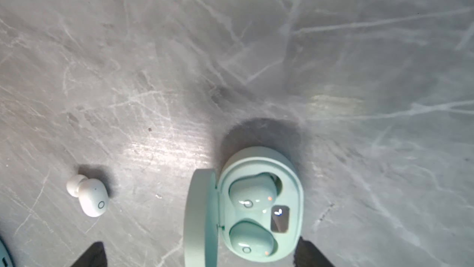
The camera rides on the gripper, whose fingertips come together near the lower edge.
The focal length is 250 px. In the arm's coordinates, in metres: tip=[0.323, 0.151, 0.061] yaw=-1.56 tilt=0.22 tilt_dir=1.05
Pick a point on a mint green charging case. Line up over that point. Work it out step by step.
Mint green charging case: pixel (206, 221)
Where the gripper would land: (203, 254)
Gap right in the picture ≈ -0.001 m
Gap up in the picture ≈ 0.009 m
Picture right, in the arm's axes = (cos(yaw), sin(yaw)) = (cos(-1.56), sin(-1.56)) = (0.011, -1.000)
Picture up, in the arm's axes = (-sin(yaw), cos(yaw)) = (1.000, 0.011)
Move = gap right × picture right + gap up × picture up = -0.001 × (0.011, -1.000) + 0.009 × (1.000, 0.011) = (0.009, 0.001) m
Target = tip + move = (0.323, 0.151) + (0.009, 0.001) = (0.332, 0.152) m
Length of the move = √(0.009² + 0.001²) = 0.009 m
Lined up before moving (within 0.02 m)? 0.009 < 0.02, so yes
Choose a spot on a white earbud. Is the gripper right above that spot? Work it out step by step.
White earbud: pixel (86, 188)
Where the gripper would land: (203, 254)
Gap right in the picture ≈ -0.077 m
Gap up in the picture ≈ -0.010 m, ignoring height (the point only appears above the landing spot because of the viewpoint)
Picture right, in the arm's axes = (cos(yaw), sin(yaw)) = (cos(-1.56), sin(-1.56)) = (0.011, -1.000)
Picture up, in the arm's axes = (-sin(yaw), cos(yaw)) = (1.000, 0.011)
Move = gap right × picture right + gap up × picture up = -0.077 × (0.011, -1.000) + (-0.010) × (1.000, 0.011) = (-0.011, 0.077) m
Target = tip + move = (0.323, 0.151) + (-0.011, 0.077) = (0.312, 0.228) m
Length of the move = √((-0.011)² + 0.077²) = 0.078 m
Lined up (within 0.02 m)? 0.078 ≥ 0.02, so no
